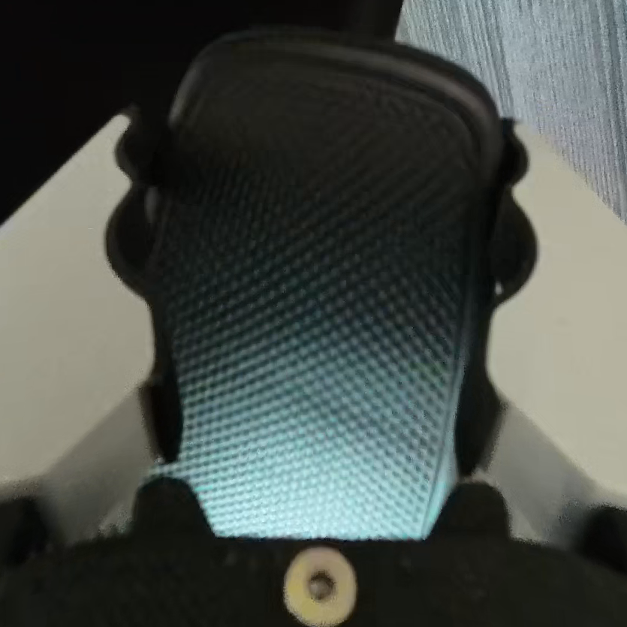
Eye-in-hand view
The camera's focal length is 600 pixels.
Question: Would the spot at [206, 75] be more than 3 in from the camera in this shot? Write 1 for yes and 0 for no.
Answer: 1

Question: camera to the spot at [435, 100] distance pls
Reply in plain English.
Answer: Estimated at 4.2 in.

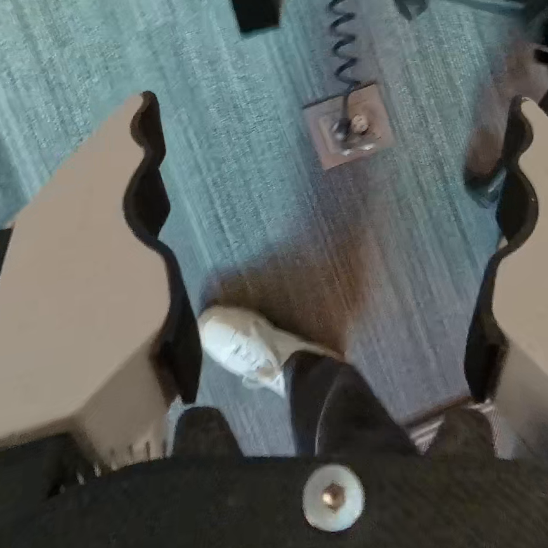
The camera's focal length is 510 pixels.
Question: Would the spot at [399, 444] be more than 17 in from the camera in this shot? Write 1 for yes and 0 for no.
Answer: 1

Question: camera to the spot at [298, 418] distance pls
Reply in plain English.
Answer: Estimated at 32.7 in.

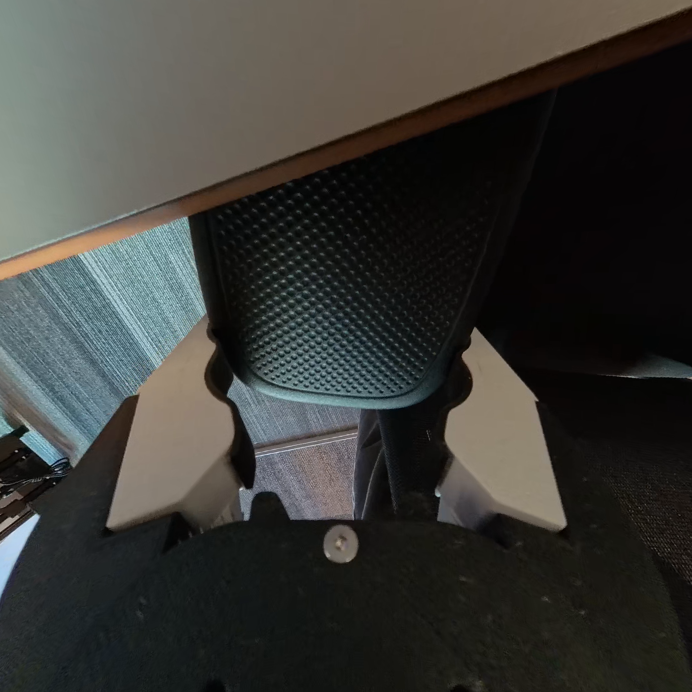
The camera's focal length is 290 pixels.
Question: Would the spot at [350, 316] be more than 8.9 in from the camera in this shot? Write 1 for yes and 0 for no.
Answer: 0

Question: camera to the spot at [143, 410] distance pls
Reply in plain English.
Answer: Estimated at 3.2 in.

